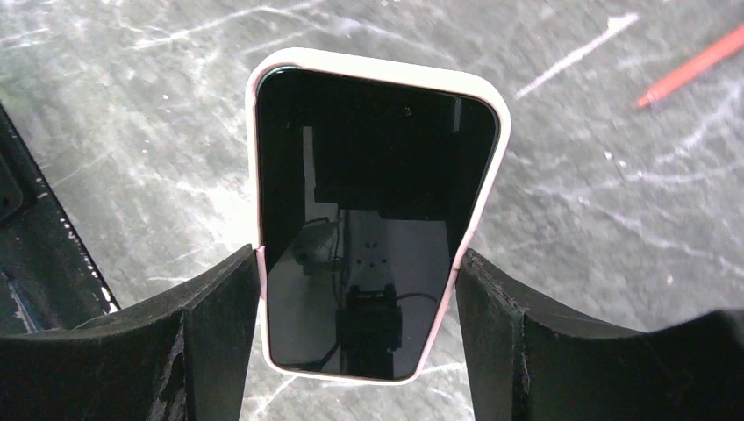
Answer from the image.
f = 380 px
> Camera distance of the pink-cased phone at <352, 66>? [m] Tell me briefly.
The pink-cased phone at <352, 66> sits 0.100 m from the camera.
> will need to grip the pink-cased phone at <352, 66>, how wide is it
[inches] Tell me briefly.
The breadth of the pink-cased phone at <352, 66> is about 2.9 in.
